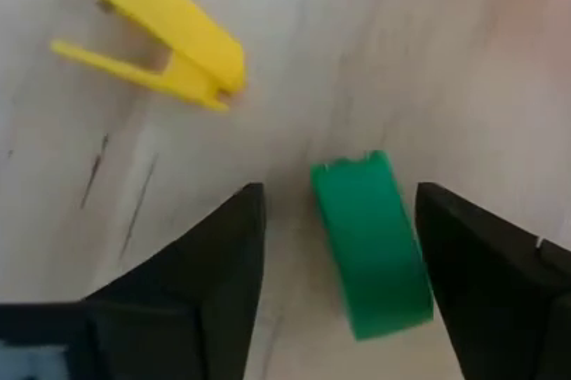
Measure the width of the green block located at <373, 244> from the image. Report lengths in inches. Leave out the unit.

0.7

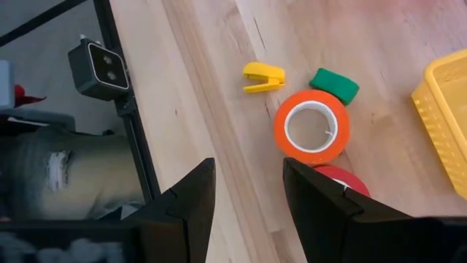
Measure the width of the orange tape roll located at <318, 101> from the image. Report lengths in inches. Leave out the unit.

2.3

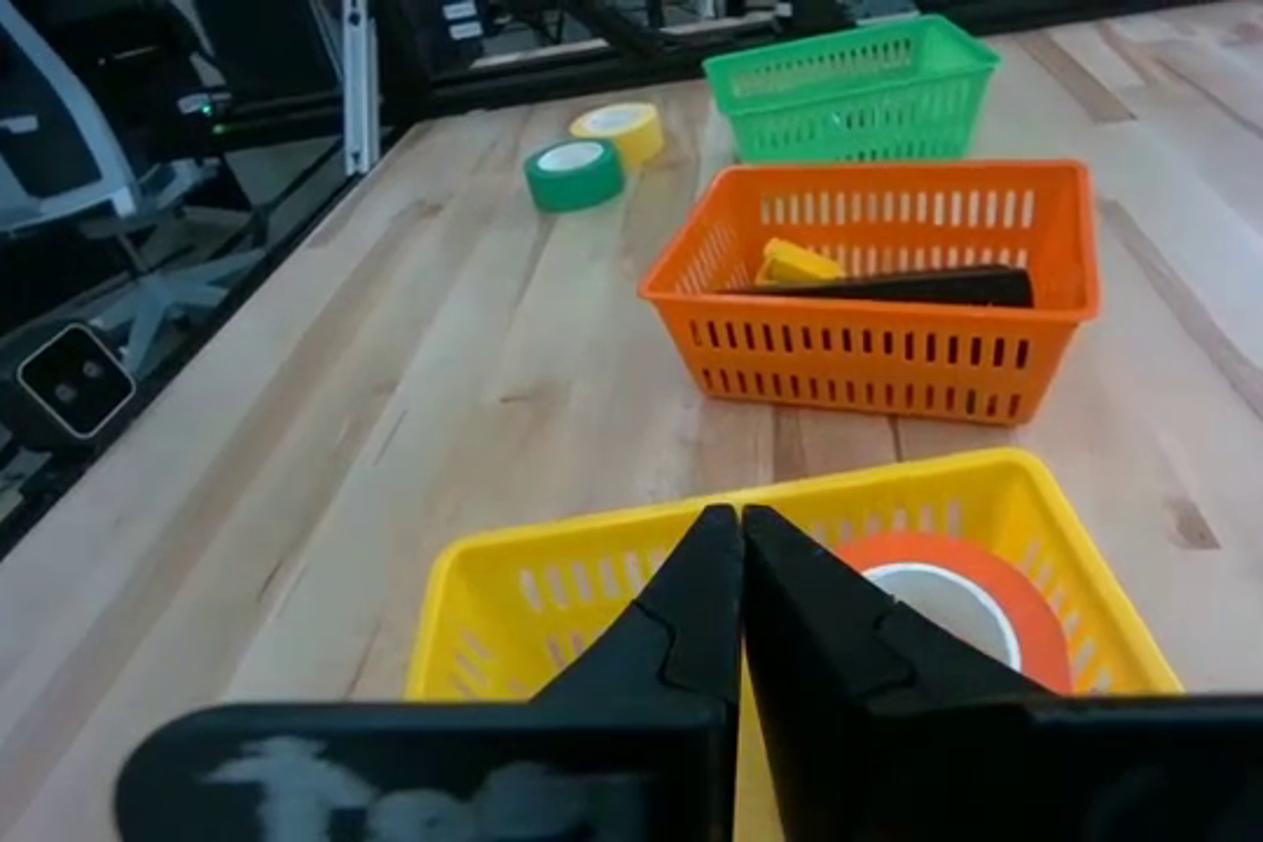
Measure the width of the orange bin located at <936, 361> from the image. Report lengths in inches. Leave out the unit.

5.8

